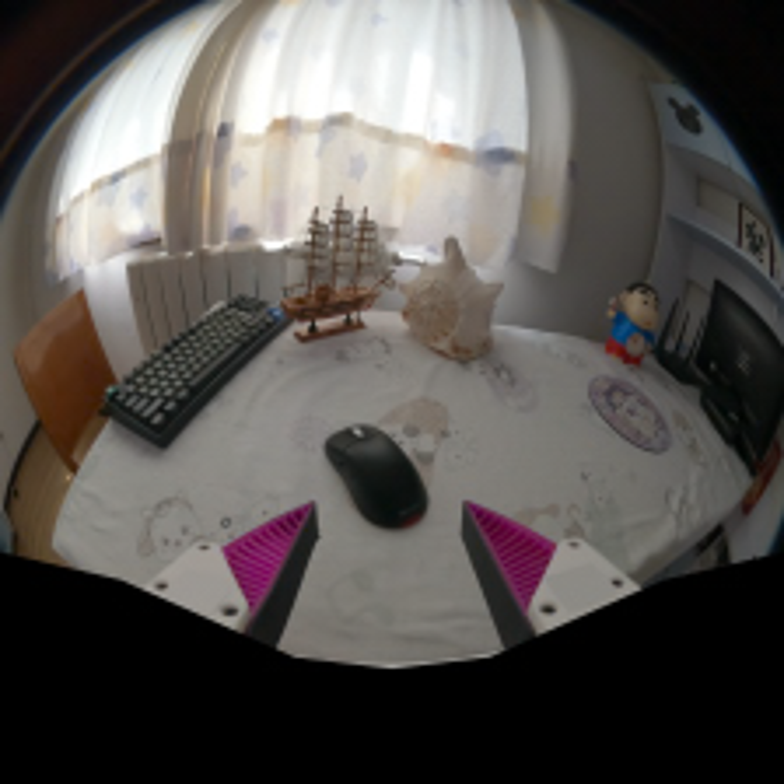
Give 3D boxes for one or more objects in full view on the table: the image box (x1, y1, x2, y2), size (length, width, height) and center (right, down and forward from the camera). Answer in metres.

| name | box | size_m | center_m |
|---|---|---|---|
| black computer mouse | [326, 424, 427, 528] | [0.111, 0.057, 0.032] | [-0.017, 0.077, 0.279] |

